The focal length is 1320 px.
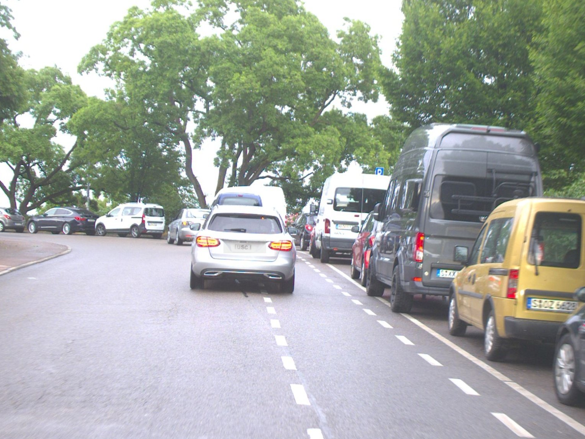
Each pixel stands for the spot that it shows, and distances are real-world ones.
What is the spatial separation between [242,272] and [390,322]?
3.74 metres

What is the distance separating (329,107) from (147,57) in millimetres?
10277

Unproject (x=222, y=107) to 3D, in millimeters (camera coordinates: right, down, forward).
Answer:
(-3584, -5637, 66952)

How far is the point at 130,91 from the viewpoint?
68.4m

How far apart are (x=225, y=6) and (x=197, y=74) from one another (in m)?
6.83

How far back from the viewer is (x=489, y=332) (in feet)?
48.2

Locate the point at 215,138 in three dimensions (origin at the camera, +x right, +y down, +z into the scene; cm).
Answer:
(-384, -401, 6576)

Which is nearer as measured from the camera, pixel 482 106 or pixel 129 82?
pixel 482 106

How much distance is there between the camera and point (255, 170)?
70182mm

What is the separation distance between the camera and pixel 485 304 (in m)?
15.2

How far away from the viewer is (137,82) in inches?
3045

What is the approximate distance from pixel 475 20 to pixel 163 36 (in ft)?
134

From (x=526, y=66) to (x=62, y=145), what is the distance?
5601 cm

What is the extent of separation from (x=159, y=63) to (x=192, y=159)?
11275 millimetres

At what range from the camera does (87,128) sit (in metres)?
70.2

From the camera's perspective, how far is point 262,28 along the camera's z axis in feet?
210

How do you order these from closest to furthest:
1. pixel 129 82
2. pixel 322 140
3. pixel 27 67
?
1. pixel 27 67
2. pixel 322 140
3. pixel 129 82

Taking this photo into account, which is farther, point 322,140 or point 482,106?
point 322,140

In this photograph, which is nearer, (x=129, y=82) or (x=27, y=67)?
(x=27, y=67)

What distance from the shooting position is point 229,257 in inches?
834

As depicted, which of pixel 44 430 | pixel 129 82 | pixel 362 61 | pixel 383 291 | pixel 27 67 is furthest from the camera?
pixel 129 82

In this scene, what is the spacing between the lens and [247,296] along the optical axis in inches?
823

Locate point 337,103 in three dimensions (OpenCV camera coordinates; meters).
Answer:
(2.36, -6.01, 68.77)
